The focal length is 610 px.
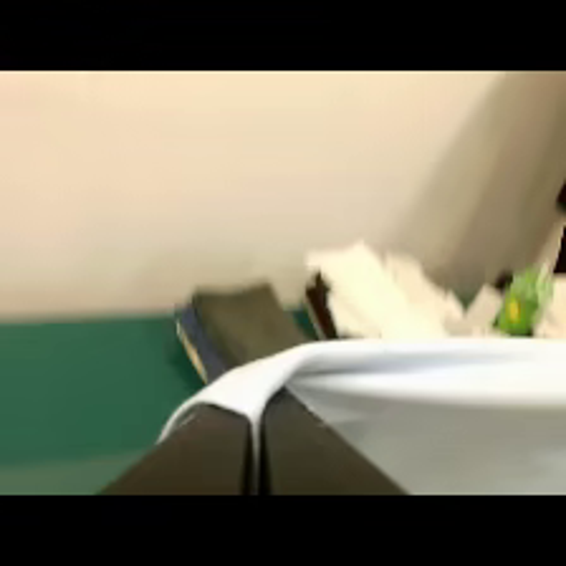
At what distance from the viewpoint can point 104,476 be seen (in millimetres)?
818

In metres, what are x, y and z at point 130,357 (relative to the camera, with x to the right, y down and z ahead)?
(-0.223, 0.108, 1.011)

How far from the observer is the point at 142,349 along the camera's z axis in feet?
3.385

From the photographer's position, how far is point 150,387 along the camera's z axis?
0.966m

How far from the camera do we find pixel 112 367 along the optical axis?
0.985m

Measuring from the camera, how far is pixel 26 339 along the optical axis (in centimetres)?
99.8

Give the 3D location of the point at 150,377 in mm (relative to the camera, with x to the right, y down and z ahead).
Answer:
(-184, 138, 983)

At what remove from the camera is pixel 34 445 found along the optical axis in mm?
832

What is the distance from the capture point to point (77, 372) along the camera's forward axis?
959 mm

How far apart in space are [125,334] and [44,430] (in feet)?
0.796

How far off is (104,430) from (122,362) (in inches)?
5.78

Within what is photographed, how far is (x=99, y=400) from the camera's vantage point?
0.923 meters

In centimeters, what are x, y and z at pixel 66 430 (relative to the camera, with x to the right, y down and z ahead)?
(-28.0, 19.7, 86.4)

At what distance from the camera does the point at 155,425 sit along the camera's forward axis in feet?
2.978
